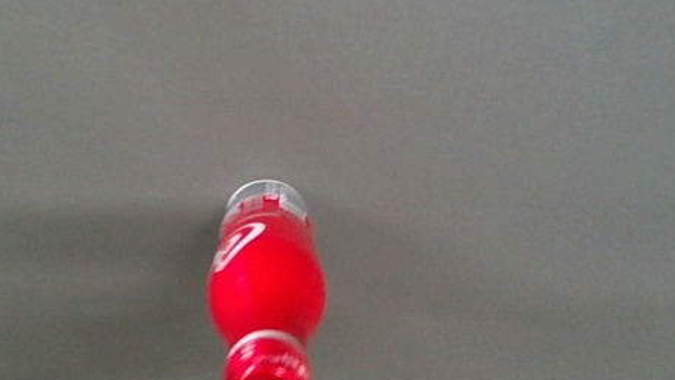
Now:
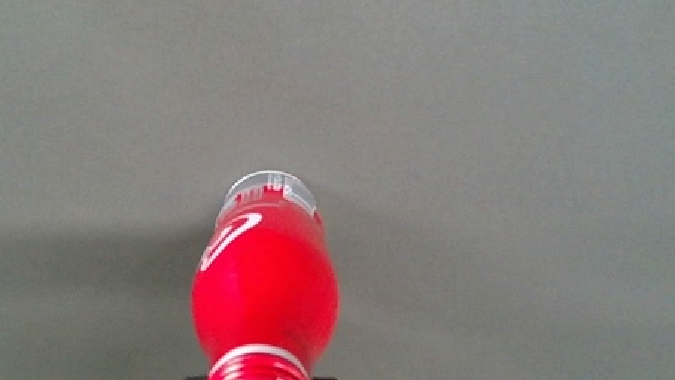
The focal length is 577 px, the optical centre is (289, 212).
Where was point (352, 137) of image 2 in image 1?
[343, 147]
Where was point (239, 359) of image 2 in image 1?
[252, 342]
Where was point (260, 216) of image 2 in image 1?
[262, 226]
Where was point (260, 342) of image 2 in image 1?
[267, 328]
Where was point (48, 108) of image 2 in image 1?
[78, 123]
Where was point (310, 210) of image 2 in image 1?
[302, 216]
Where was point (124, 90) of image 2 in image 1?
[144, 107]
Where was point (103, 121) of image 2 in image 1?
[126, 134]
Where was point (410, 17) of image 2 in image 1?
[393, 43]
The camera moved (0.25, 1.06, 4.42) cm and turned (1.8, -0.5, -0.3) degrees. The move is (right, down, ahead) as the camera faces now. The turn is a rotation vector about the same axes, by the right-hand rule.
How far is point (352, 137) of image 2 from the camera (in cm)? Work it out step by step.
Same point in image 1: (343, 147)
Lens distortion: small
Without the rotation = (343, 147) rotated by (-1.8, 0.5, 0.3) degrees = (348, 166)
Parallax in y = 166 - 137 = 29 px
Pixels from centre = 166 - 212 = -46 px
Depth = (focal length · move down - pixels from centre · move ahead) / parallax = (577 · 1.06 - (-46) · 4.42) / 29 = (611.62 - (-203.32)) / 29 = 814.94 / 29 = 28.1 cm
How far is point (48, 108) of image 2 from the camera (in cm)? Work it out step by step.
Same point in image 1: (78, 123)
Lens distortion: small
Without the rotation = (78, 123) rotated by (-1.8, 0.5, 0.3) degrees = (85, 141)
Parallax in x = 85 - 48 = 37 px
Pixels from centre = 85 - 289 = -204 px
Depth = (focal length · move right - pixels from centre · move ahead) / parallax = (577 · 0.25 - (-204) · 4.42) / 37 = (144.25 - (-901.68)) / 37 = 1045.93 / 37 = 28.3 cm
